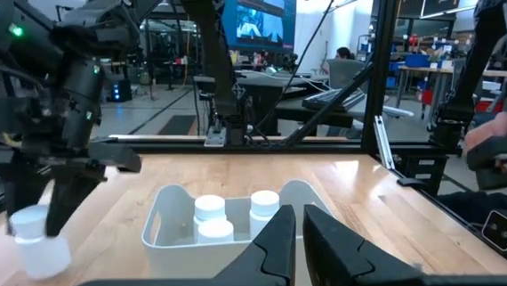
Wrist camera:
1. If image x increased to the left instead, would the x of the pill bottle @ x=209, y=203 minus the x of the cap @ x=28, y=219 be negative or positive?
negative
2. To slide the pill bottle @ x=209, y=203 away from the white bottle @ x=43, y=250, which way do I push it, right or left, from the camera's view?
right
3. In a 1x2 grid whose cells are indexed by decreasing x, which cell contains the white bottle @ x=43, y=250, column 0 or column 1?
column 1
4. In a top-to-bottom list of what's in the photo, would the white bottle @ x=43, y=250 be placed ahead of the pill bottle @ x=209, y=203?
no
